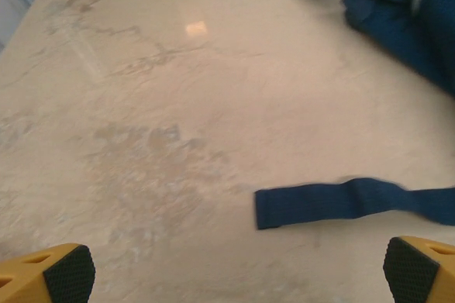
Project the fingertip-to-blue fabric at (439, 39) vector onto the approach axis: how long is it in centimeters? 15.3 centimetres
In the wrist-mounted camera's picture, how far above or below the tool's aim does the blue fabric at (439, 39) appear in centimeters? Up: 4.5 centimetres
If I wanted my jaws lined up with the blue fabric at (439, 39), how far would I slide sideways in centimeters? Right: 13.8 centimetres
